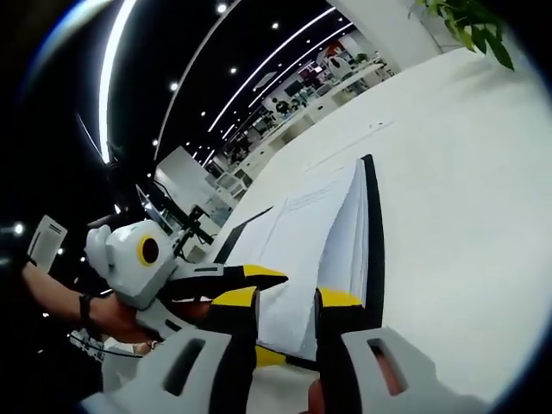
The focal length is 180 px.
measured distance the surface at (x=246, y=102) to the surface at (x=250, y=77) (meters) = 1.22
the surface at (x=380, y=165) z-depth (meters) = 0.25
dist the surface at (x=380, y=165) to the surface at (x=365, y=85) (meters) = 4.80
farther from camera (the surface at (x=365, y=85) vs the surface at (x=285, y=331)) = surface at (x=365, y=85)
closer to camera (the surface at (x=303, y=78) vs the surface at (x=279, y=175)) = surface at (x=279, y=175)
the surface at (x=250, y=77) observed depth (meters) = 4.06
